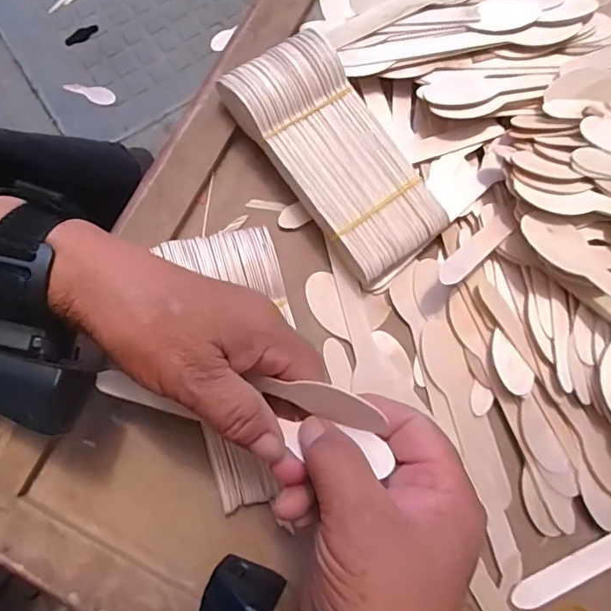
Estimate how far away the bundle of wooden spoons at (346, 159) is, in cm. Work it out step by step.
Edges: (261, 55), (415, 256)
Real span parallel to the image plane ≈ 16.4 cm
Span in pixels = sqrt((415 - 261)^2 + (256 - 55)^2) = 253 px
Focal length ≈ 530 px
Depth = focal length * real span / span in pixels = 530 * 16.4 / 253 = 34.4 cm
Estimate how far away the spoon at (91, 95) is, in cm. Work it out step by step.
Edges: (63, 87), (116, 100)
Real span parallel to the image plane ≈ 8.4 cm
Span in pixels = sqrt((116 - 63)^2 + (100 - 87)^2) = 55 px
Depth = focal length * real span / span in pixels = 530 * 8.4 / 55 = 80.9 cm
